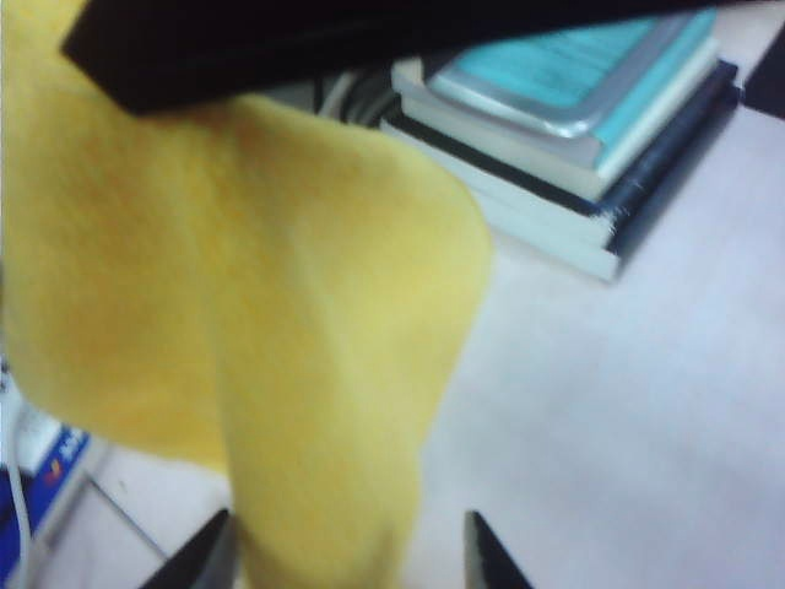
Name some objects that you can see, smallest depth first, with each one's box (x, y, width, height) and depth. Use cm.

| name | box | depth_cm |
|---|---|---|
| book | [0, 425, 105, 162] | 29.5 |
| white cable | [0, 373, 32, 216] | 32.6 |
| book | [392, 17, 326, 184] | 39.2 |
| book | [383, 61, 357, 220] | 40.2 |
| book | [427, 13, 266, 124] | 41.2 |
| white cable | [318, 71, 39, 47] | 46.1 |

